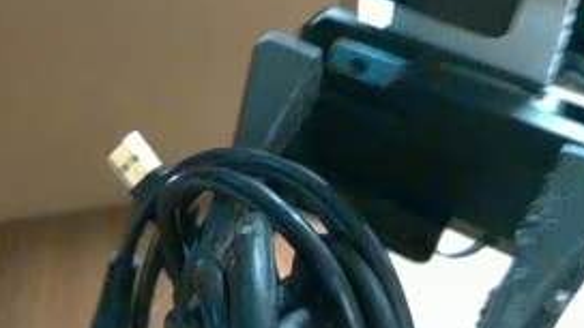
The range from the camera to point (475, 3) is 0.18 metres.
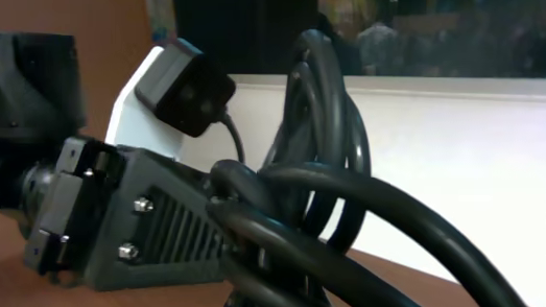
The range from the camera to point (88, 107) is 0.93 metres.
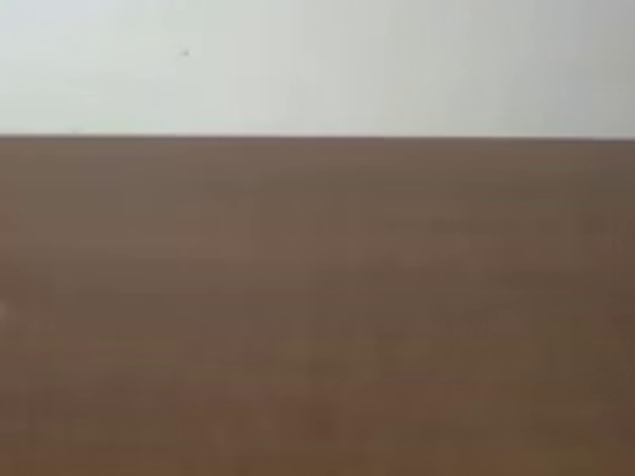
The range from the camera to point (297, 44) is 0.60 metres.
